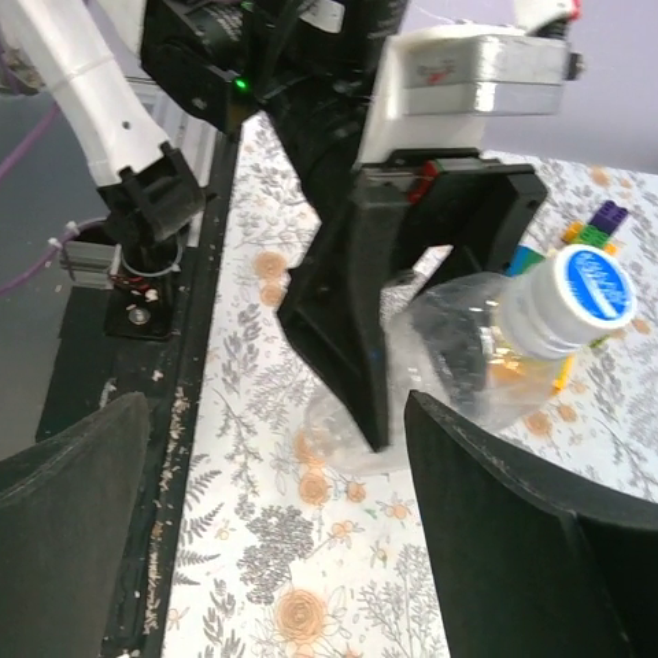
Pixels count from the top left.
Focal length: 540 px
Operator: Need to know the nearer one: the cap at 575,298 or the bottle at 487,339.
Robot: cap
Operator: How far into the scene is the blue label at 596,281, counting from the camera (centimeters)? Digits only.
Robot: 16.2
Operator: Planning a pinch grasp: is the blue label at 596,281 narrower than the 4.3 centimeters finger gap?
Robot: yes
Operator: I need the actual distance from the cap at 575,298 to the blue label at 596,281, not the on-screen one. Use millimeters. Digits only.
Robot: 11
